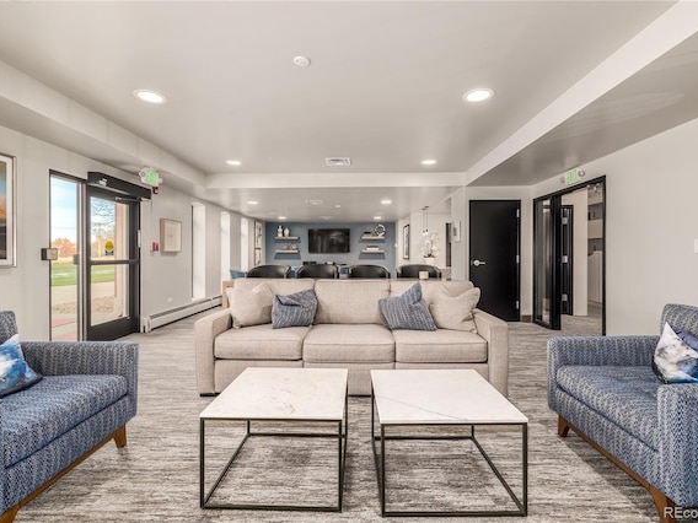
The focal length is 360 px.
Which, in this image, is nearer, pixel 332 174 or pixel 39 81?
pixel 39 81

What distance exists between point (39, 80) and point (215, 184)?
328 centimetres

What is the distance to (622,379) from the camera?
6.56 ft

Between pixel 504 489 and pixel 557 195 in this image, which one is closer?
pixel 504 489

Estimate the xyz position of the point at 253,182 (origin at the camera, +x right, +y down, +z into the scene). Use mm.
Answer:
(-1588, -1322, 6021)

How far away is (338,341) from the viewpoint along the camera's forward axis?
278cm

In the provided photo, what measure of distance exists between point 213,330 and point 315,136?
7.84 ft

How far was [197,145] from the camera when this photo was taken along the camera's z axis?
444 cm

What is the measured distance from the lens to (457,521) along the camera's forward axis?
155 cm

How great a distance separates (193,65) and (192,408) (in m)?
2.49

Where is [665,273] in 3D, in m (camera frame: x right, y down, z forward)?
(2.97, 0.11, 3.38)

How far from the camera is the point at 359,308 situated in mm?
3386

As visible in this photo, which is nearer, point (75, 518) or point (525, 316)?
point (75, 518)

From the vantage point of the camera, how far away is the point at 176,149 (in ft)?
15.1

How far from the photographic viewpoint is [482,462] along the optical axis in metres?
1.97

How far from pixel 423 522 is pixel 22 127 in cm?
419

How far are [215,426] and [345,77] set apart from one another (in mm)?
2636

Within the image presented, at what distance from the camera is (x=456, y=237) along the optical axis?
645 cm

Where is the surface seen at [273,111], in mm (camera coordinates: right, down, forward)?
(-695, -1385, 3320)

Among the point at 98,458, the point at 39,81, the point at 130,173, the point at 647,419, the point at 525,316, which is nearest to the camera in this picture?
the point at 647,419

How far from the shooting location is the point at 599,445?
6.08ft

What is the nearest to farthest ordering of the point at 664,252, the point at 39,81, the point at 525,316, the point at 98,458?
the point at 98,458, the point at 39,81, the point at 664,252, the point at 525,316

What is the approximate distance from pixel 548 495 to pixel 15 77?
4253mm
